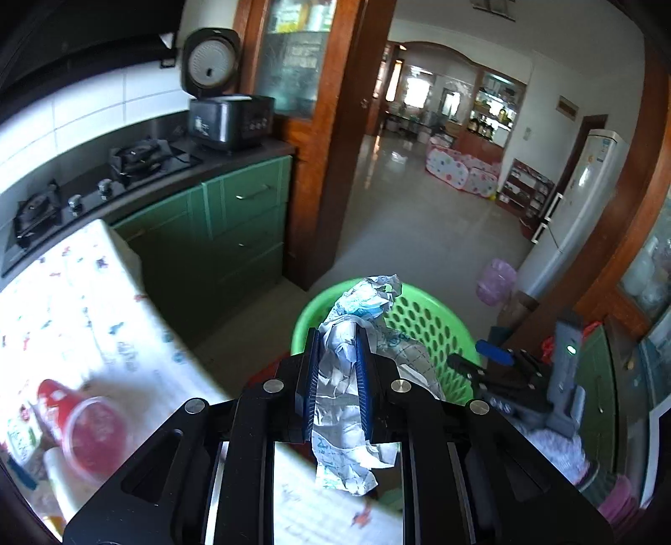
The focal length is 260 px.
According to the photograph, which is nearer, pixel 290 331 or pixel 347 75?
pixel 347 75

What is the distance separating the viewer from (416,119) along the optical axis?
4.541 meters

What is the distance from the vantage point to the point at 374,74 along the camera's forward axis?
82.2 centimetres

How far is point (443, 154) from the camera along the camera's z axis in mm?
3219

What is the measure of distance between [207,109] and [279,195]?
0.456 m

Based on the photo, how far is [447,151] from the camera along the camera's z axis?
3.313 meters

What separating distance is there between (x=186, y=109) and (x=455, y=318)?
1.278 metres

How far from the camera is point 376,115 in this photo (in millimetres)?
4350

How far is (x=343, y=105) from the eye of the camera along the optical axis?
798mm

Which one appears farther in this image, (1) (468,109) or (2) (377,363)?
(1) (468,109)

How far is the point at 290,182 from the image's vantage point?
3.428 feet

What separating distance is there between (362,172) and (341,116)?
2.228 m

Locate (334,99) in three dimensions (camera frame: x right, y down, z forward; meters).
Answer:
(-0.009, -0.594, 0.755)

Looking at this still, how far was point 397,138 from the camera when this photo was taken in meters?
4.930

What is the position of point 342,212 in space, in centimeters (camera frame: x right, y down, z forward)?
(2.4, -29.0, 127.3)

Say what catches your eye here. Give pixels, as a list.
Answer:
- crumpled wrapper (352, 389)

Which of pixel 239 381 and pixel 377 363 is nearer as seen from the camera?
pixel 377 363

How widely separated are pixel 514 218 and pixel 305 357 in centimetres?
404.3
